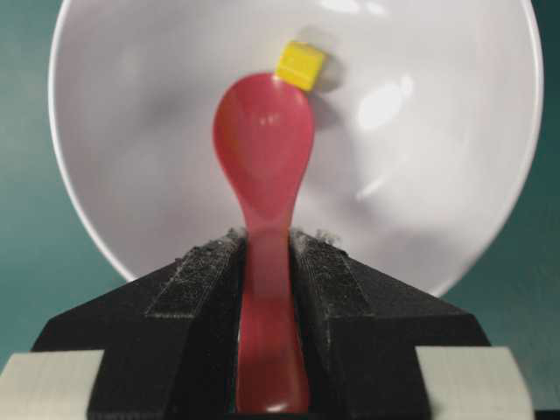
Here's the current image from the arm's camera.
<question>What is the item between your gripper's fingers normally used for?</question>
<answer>Scooping, stirring or eating food</answer>
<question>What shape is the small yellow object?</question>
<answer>Roughly a cube</answer>
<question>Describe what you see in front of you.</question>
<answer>My black gripper is holding a red spoon over a white bowl, with a small yellow block by the spoon's tip and a dark green surface underneath.</answer>
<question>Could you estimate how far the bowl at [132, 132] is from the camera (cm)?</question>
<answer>Approx. 21.0 cm.</answer>
